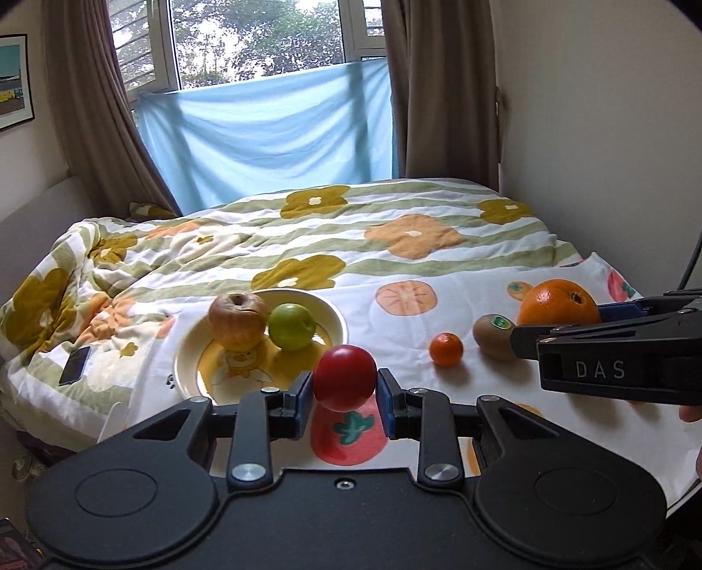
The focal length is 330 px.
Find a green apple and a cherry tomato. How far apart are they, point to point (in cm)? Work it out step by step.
Green apple: pixel (291, 323), depth ≈ 34.5 cm
Cherry tomato: pixel (345, 376), depth ≈ 14.8 cm
Difference across the image ≈ 5.9 cm
Depth difference = 34.5 − 14.8 = 19.7 cm
Distance = √(difference across the image² + depth difference²) = √(5.9² + 19.7²) = 20.6 cm
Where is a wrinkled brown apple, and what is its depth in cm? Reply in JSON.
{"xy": [237, 315], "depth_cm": 33.8}
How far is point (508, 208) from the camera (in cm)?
105.0
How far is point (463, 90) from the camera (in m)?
1.233
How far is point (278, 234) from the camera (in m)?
1.079
